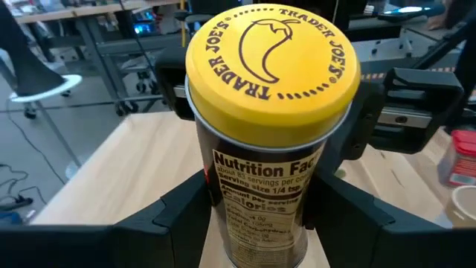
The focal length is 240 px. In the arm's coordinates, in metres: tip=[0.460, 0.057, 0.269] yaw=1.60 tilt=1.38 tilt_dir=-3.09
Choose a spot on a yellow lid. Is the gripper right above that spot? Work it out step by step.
Yellow lid: pixel (273, 67)
Spot straight below the gripper: below the image
Gap right in the image ≈ 0.006 m
Gap up in the image ≈ -0.024 m, ignoring height (the point only appears above the landing spot because of the viewpoint)
Image right, in the arm's axes = (cos(yaw), sin(yaw)) = (cos(1.60), sin(1.60)) = (-0.029, 1.000)
Image up, in the arm's axes = (-sin(yaw), cos(yaw)) = (-1.000, -0.029)
Move = gap right × image right + gap up × image up = 0.006 × (-0.029, 1.000) + (-0.024) × (-1.000, -0.029) = (0.024, 0.007) m
New position = tip + move = (0.460, 0.057) + (0.024, 0.007) = (0.484, 0.064) m
Length of the move = √(0.024² + 0.007²) = 0.025 m
Lined up (within 0.02 m)? 0.025 ≥ 0.02, so no
